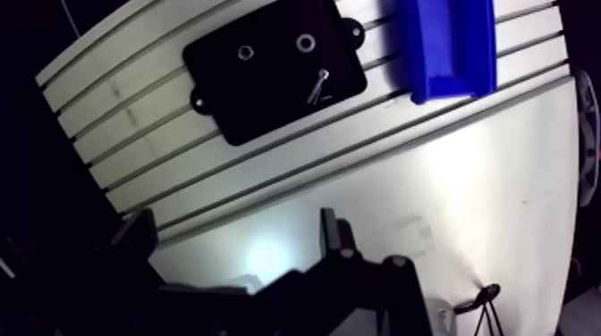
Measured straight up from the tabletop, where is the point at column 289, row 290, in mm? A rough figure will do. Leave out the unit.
369
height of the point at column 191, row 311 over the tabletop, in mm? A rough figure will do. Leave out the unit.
376
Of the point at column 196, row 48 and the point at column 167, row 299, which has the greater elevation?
point at column 167, row 299
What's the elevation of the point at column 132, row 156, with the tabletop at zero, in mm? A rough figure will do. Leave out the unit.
0
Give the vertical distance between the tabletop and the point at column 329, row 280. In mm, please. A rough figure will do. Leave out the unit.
362
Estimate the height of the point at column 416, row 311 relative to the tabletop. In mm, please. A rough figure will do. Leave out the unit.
377
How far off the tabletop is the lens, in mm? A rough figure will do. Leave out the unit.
443
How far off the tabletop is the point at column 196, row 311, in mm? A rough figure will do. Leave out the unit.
376
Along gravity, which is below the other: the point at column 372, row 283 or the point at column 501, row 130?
point at column 501, row 130
